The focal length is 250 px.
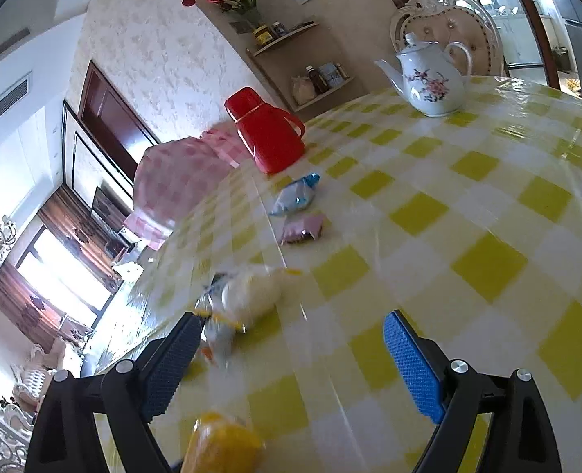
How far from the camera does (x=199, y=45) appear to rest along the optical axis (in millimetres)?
937

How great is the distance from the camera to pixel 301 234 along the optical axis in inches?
13.14

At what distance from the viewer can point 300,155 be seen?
0.625 meters

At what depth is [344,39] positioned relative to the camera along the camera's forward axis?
0.979 meters

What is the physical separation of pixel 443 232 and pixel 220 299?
24.1 cm

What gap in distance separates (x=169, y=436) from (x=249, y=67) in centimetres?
130.2

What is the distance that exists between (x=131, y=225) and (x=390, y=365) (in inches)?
53.55

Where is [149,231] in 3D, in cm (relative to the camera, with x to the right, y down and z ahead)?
(-73.7, -3.0, 116.8)

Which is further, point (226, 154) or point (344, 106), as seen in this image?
point (226, 154)

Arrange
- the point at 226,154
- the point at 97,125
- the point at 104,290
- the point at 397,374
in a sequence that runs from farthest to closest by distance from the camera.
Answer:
the point at 104,290, the point at 97,125, the point at 226,154, the point at 397,374

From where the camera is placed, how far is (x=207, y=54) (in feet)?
3.194

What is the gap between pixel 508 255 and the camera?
6.12 inches

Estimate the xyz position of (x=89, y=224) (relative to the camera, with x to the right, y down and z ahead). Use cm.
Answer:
(-412.4, -30.3, 393.9)

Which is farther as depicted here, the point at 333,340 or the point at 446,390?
the point at 333,340

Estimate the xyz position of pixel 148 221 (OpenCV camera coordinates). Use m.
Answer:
(-0.724, -0.081, 1.139)

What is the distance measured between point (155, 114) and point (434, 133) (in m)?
1.723

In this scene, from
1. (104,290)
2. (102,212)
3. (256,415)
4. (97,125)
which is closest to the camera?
(256,415)

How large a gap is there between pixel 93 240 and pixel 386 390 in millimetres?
5630

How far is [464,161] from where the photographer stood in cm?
26.6

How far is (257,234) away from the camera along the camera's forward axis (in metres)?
0.447

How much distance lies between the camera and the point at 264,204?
1.739 feet

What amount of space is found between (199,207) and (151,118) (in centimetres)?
114.3

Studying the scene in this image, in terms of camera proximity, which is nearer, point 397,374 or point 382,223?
point 397,374
